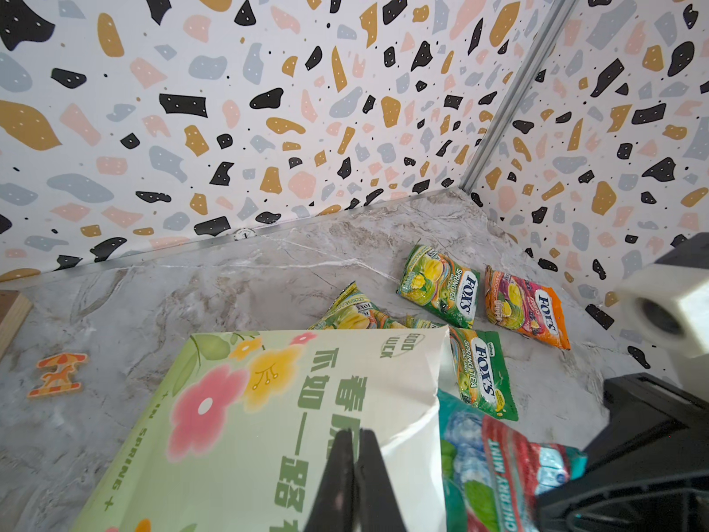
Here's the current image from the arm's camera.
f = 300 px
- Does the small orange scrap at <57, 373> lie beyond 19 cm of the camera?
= yes
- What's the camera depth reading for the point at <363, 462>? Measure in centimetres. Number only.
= 7.6
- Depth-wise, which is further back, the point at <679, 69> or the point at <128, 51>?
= point at <679, 69>
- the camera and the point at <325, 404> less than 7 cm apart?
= no
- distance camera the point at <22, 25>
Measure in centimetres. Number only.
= 28.9
